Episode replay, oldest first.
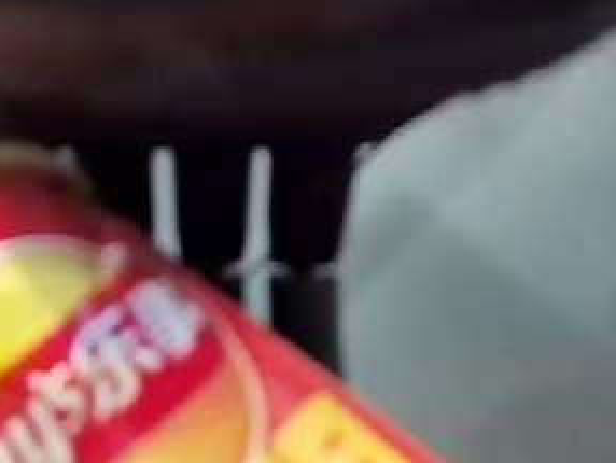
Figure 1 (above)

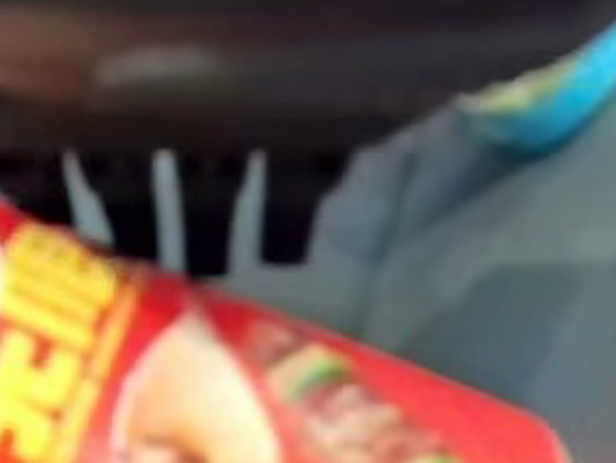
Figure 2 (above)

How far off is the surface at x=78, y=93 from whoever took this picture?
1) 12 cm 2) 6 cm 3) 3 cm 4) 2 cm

2)

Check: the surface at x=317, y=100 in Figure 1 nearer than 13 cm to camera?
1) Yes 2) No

1)

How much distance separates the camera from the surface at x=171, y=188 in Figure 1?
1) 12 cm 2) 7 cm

1)

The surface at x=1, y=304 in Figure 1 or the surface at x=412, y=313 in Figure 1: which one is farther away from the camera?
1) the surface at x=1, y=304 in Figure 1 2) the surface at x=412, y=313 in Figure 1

2)

